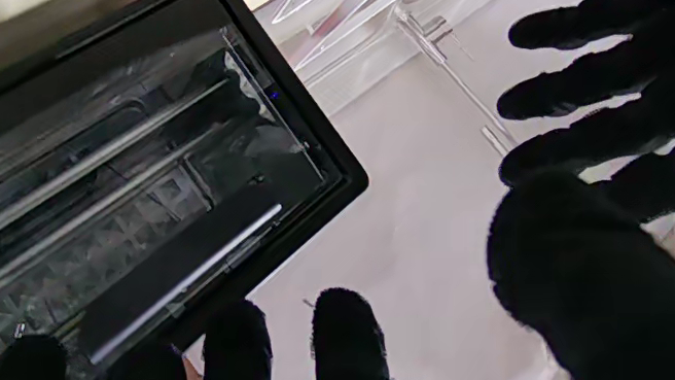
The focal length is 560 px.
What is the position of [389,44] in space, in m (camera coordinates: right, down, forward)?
(0.068, -0.199, 0.774)

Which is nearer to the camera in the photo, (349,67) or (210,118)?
(210,118)

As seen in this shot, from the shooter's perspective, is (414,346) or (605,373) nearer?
(605,373)

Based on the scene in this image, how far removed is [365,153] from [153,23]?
443 mm

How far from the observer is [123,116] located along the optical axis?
29.8 cm

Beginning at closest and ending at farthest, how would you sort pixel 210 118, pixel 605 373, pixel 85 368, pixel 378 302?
pixel 605 373, pixel 85 368, pixel 210 118, pixel 378 302

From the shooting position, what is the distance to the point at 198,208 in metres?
0.310

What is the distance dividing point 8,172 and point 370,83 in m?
0.547

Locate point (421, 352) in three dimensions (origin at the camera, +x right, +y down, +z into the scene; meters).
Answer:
(0.095, 0.191, 0.693)

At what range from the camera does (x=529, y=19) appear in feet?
0.962

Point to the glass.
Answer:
(84,211)

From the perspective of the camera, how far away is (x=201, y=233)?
300 mm

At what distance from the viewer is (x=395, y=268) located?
70.5 cm

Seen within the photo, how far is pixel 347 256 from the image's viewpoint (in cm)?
68.9

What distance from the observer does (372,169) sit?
72.6 cm

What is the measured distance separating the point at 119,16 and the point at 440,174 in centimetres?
52.8

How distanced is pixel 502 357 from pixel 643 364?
69.7 centimetres

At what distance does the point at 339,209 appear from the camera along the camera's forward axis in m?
0.333
